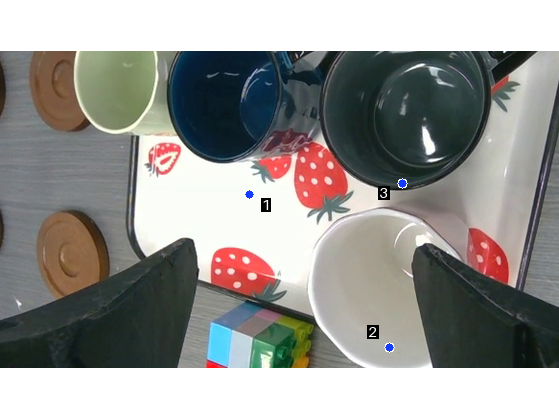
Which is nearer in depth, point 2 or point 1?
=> Point 2.
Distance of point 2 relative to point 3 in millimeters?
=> 86 millimeters.
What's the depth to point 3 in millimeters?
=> 215 millimeters.
